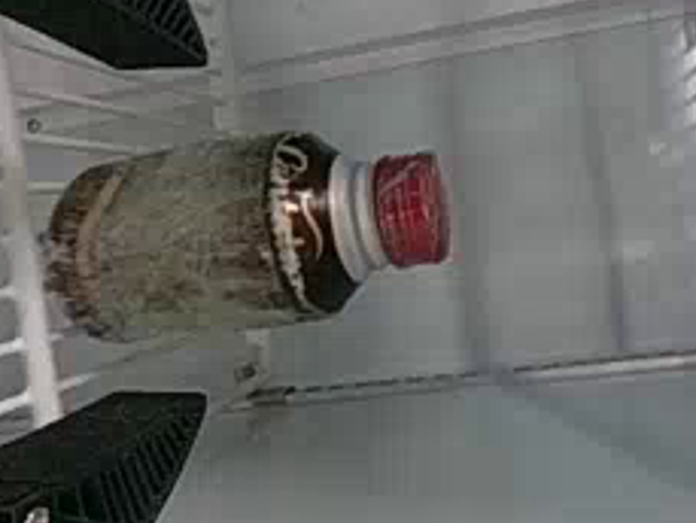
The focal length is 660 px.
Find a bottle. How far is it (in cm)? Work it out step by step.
Location: (232, 232)
Opposite edges: (46, 251), (446, 213)
Size in the image = sqrt((446 - 46)^2 + (251 - 213)^2) = 402 px
Actual size ≈ 13.2 cm
Depth = focal length * actual size / size in the image = 660 * 13.2 / 402 = 21.7 cm
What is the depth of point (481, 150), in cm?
37.4
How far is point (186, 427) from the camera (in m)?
0.157
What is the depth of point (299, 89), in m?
0.383
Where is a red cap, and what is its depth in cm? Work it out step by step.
Location: (411, 217)
Opposite edges: (405, 155), (417, 264)
Size in the image = sqrt((417 - 405)^2 + (264 - 155)^2) = 110 px
Actual size ≈ 3.6 cm
Depth = focal length * actual size / size in the image = 660 * 3.6 / 110 = 21.6 cm
